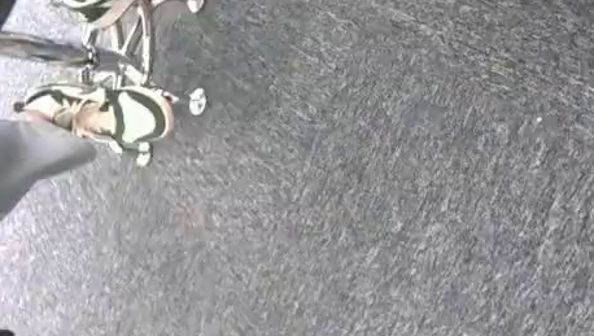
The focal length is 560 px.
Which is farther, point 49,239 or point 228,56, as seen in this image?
point 49,239

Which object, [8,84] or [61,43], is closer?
[61,43]

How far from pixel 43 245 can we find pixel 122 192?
36.2 cm

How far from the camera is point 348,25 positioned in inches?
29.04

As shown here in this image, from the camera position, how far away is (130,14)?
3.418ft

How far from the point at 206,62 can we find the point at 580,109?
0.644m

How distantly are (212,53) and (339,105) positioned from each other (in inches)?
12.47

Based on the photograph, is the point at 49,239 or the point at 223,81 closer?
the point at 223,81

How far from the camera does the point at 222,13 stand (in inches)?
37.28

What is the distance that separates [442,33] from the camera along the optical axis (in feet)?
2.050

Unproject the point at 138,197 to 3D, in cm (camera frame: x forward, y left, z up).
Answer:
(109.0, 28.7, -5.2)

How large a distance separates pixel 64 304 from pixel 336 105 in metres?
0.828

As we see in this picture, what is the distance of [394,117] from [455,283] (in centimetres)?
20.8

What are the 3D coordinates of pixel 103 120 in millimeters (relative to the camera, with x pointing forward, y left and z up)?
(905, 294, 77)

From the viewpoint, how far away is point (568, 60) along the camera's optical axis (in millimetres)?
512

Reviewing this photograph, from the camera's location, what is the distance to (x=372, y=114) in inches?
27.41

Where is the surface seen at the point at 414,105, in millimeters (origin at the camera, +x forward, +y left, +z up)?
(649, -141, 74)

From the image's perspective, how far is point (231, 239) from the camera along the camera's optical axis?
88.6 cm

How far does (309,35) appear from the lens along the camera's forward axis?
0.791 metres

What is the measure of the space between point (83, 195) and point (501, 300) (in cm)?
95.7

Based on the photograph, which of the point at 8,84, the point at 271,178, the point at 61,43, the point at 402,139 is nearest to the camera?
the point at 402,139

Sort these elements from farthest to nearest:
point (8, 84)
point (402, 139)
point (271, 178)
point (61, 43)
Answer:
point (8, 84)
point (61, 43)
point (271, 178)
point (402, 139)

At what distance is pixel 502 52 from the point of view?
567 mm
